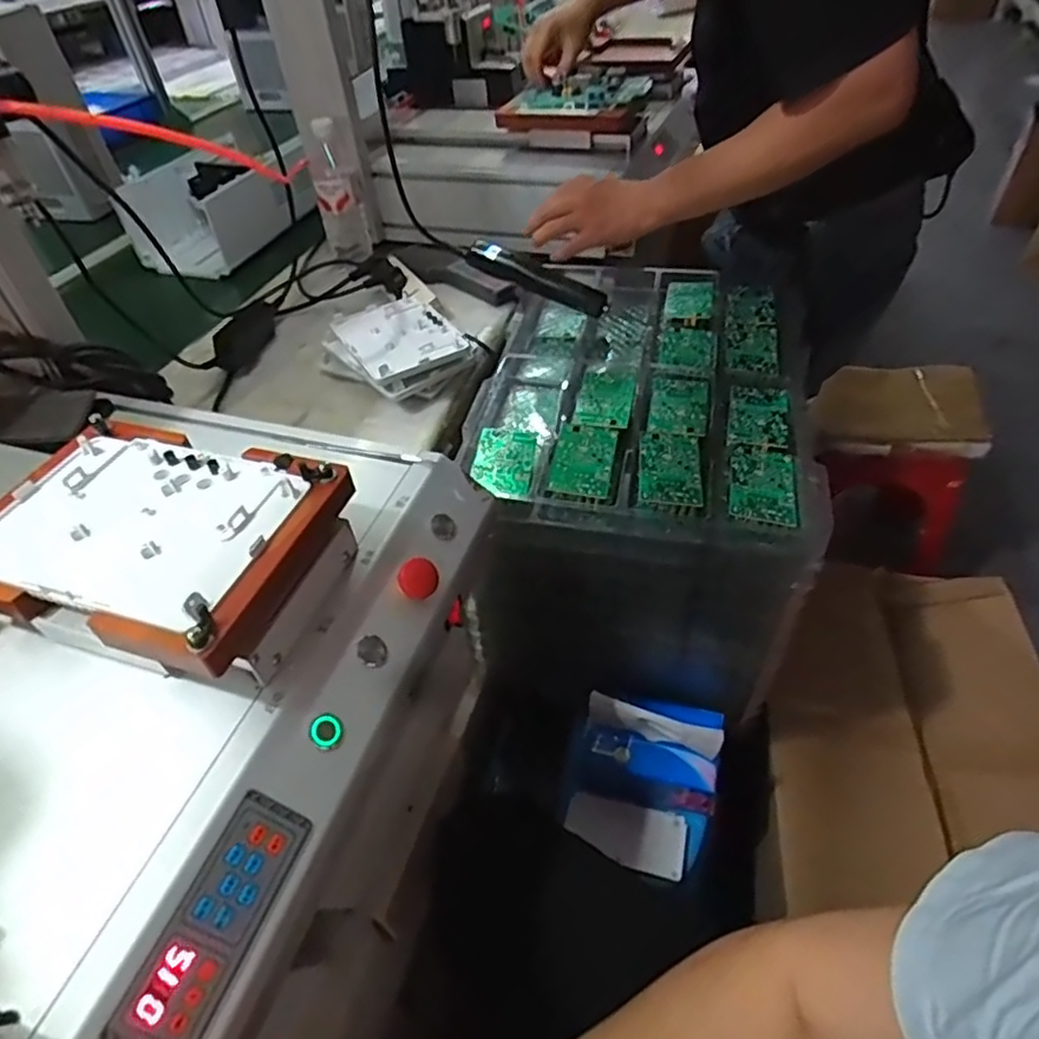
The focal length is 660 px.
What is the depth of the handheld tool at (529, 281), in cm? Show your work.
Opposite edges: (468, 248), (607, 308)
Real size parallel to the image plane ~ 20.4 cm
Size in pixels = sqrt((607 - 468)**2 + (308 - 248)**2) = 151 px
Depth = focal length * real size / size in pixels = 660 * 20.4 / 151 = 89.2 cm
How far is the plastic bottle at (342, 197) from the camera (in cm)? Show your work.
Opposite edges: (321, 116), (357, 259)
Real size parallel to the image plane ~ 23.5 cm
Size in pixels = sqrt((357 - 321)**2 + (259 - 116)**2) = 147 px
Depth = focal length * real size / size in pixels = 660 * 23.5 / 147 = 105.5 cm
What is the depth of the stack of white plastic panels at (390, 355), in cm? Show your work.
Opposite edges: (323, 347), (476, 347)
Real size parallel to the image plane ~ 20.6 cm
Size in pixels = 476 - 323 = 153 px
Depth = focal length * real size / size in pixels = 660 * 20.6 / 153 = 88.9 cm
